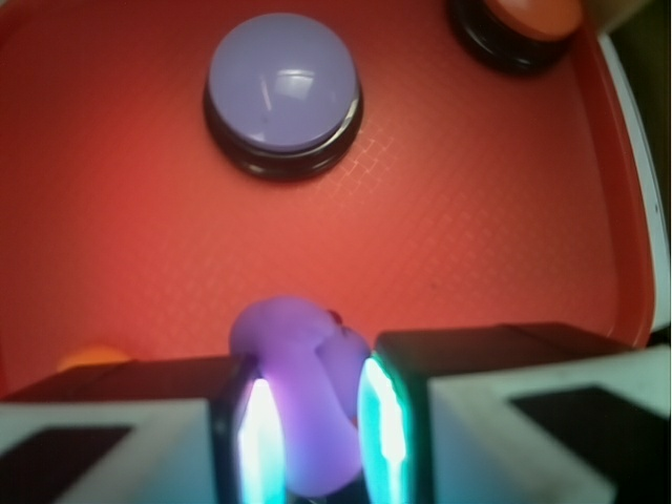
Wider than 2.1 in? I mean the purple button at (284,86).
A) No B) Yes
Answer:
B
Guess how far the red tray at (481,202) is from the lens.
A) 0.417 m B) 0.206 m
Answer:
B
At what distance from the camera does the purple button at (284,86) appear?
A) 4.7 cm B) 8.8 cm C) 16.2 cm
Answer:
C
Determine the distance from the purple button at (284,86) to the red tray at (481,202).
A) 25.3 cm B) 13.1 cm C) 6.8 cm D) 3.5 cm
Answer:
B
